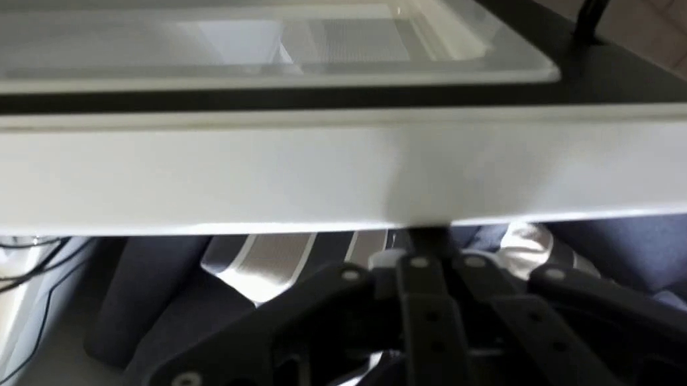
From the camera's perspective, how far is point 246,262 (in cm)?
71.3

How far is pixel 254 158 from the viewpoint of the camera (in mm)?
130

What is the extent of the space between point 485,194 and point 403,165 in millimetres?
27

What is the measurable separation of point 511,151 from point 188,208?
9.2cm

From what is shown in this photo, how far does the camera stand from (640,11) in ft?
4.09

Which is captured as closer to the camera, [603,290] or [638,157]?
[603,290]

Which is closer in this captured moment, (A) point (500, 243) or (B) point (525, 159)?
(B) point (525, 159)

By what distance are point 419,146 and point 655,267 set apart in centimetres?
120.5

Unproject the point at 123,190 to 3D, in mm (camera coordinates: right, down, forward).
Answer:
(-61, -1, 132)

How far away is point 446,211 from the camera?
0.14 m

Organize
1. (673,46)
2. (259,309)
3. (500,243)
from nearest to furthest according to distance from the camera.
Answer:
1. (259,309)
2. (500,243)
3. (673,46)

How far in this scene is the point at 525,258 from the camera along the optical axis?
0.98m

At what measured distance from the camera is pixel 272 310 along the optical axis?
4.18 inches

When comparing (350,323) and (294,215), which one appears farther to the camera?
(294,215)

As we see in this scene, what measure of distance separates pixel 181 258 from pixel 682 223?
3.388 feet

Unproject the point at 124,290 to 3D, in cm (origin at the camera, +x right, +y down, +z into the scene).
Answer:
(-40.9, 18.3, 89.6)

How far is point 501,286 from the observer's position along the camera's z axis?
119mm

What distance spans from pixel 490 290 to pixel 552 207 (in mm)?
44

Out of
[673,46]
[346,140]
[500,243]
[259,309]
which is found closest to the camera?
[259,309]

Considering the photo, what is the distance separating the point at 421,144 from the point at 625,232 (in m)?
1.13

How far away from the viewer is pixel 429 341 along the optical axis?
0.297 feet

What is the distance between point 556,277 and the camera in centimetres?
12.0

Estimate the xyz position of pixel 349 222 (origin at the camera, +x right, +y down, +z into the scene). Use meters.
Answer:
(0.002, 0.009, 0.144)
